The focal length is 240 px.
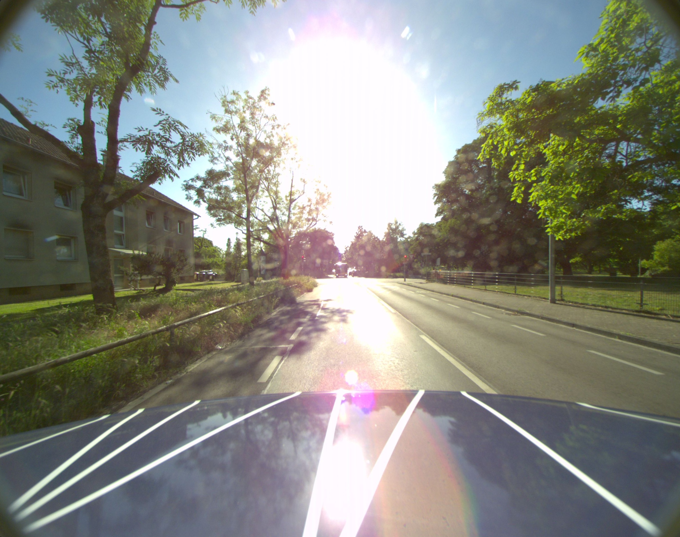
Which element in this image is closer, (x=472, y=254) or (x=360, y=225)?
(x=472, y=254)

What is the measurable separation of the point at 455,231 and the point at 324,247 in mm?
40683

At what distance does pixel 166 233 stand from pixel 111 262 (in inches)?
247

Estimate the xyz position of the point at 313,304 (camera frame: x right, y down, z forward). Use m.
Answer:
(-1.33, 1.59, 11.63)

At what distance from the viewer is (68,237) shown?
42.2 feet

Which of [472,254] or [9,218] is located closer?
[9,218]

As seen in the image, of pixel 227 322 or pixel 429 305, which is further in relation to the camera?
pixel 429 305

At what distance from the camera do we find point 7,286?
34.0ft

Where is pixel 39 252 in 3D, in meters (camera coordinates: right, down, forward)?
(-14.59, -0.90, 11.55)

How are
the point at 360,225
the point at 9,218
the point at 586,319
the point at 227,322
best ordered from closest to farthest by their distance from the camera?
the point at 227,322 < the point at 586,319 < the point at 9,218 < the point at 360,225

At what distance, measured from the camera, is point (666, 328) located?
6.15m

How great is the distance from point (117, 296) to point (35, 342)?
464 inches

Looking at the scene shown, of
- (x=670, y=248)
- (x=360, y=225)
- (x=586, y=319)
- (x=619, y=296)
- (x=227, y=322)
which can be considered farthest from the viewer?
(x=360, y=225)

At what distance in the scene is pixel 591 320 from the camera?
730 cm

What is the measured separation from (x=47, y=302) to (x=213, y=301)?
9234 millimetres

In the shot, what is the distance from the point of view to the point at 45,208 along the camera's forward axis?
38.7ft

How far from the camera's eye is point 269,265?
5547 cm

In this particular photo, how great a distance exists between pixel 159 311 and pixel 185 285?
16391mm

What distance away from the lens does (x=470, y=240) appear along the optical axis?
22.8m

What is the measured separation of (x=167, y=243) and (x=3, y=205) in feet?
34.6

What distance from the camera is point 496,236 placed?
20012 mm

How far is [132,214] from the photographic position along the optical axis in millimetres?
5847

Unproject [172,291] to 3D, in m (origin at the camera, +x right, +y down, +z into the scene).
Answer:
(-10.28, 1.27, 14.58)
